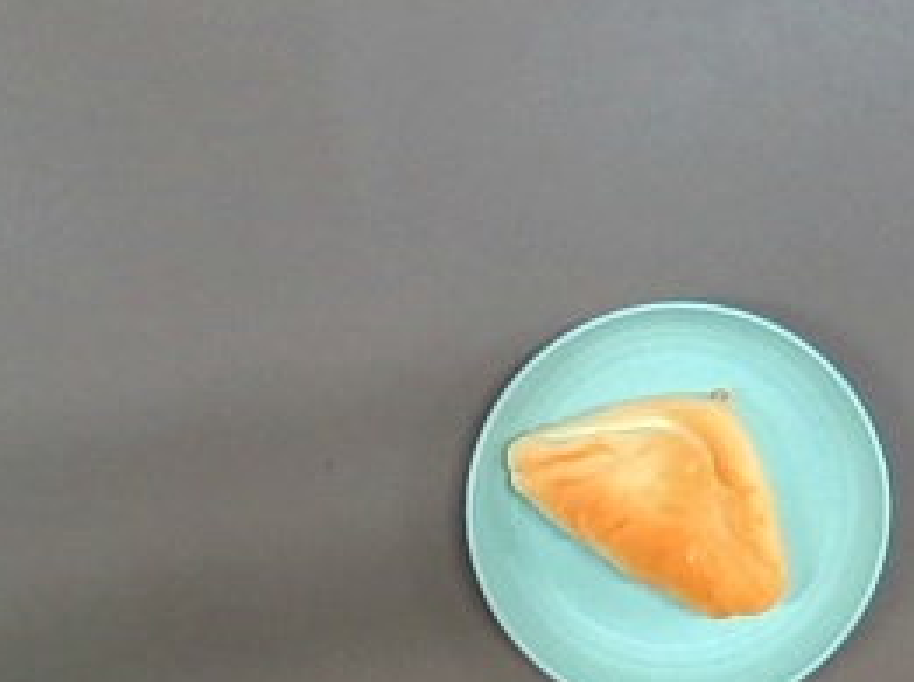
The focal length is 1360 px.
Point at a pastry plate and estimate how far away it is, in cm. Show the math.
Location: (677, 512)
Endpoints: (467, 508), (887, 508)
Apparent span = 887 − 467 = 420 px
Actual span ≈ 19.8 cm
Depth = focal length × actual span ÷ apparent span = 1360 × 19.8 ÷ 420 = 64.1 cm
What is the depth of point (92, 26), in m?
0.638
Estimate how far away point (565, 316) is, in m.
0.646
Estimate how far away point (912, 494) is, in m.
0.652
